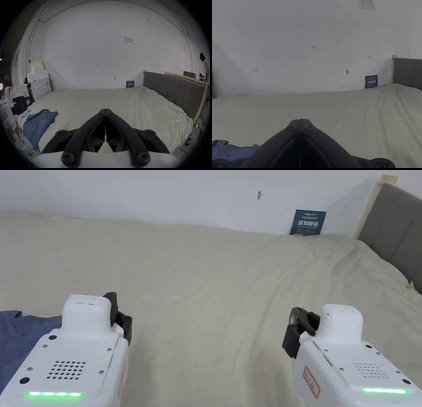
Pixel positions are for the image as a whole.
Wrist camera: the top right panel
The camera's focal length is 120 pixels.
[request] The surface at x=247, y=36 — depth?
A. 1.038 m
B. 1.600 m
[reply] A. 1.038 m
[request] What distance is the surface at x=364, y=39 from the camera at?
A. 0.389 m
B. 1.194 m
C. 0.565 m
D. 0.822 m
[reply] B. 1.194 m
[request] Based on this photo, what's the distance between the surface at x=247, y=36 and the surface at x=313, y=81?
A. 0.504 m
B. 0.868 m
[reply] B. 0.868 m
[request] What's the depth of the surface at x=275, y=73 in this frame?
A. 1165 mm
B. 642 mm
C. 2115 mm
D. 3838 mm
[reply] A. 1165 mm
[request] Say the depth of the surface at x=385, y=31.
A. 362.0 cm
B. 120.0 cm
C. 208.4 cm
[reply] B. 120.0 cm
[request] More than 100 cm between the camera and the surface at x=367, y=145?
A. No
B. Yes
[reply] A. No
